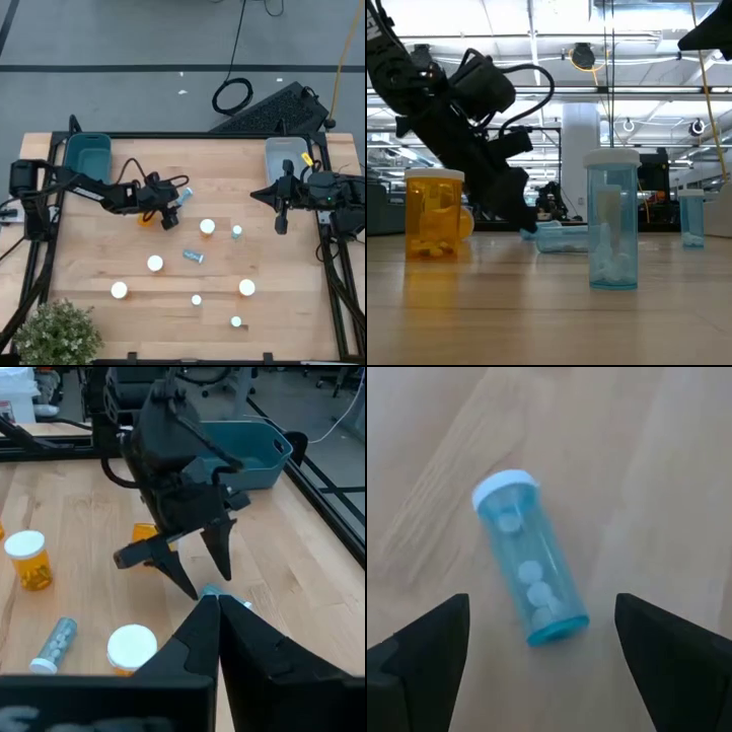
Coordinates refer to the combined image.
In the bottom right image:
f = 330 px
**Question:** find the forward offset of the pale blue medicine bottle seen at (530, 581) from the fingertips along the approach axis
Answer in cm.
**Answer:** 0.7cm

